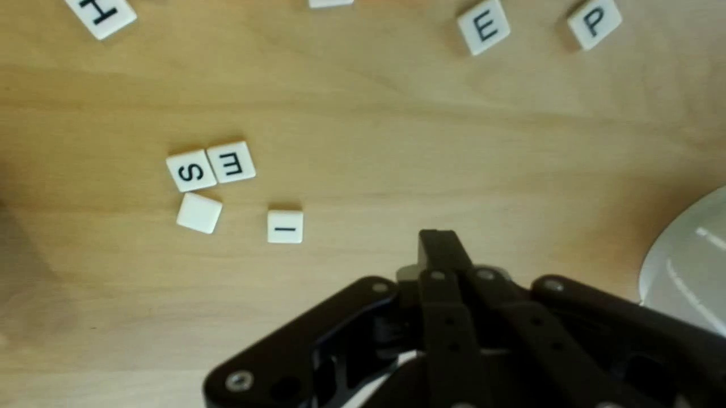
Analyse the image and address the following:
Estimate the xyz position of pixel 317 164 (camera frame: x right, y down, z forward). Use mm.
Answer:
(-25, -22, 213)

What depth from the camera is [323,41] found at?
0.600ft

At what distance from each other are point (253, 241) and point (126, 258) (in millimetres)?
69

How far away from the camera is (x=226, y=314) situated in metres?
0.26

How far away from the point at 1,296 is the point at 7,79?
0.13 meters

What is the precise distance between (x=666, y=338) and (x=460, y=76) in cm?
13.9

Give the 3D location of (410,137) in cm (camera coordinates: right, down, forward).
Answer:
(2.3, -3.5, 21.1)

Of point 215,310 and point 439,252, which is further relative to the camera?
point 215,310

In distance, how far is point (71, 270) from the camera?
22.8 cm

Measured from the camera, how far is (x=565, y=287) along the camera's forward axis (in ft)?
0.39

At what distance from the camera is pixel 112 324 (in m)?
0.25

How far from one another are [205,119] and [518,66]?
150mm

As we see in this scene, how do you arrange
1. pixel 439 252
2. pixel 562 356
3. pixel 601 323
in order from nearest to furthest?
pixel 562 356 < pixel 601 323 < pixel 439 252

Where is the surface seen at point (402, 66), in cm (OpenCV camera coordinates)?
(1.7, -6.5, 19.2)

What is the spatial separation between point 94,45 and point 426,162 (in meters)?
0.16

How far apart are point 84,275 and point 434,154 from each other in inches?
7.99

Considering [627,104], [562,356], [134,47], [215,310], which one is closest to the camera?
[562,356]

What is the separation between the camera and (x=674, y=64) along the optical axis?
8.14 inches

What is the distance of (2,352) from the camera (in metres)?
0.25

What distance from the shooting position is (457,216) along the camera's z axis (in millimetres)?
240

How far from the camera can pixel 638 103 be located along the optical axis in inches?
8.48

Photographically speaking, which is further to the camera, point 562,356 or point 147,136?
point 147,136

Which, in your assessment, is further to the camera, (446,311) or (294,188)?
(294,188)
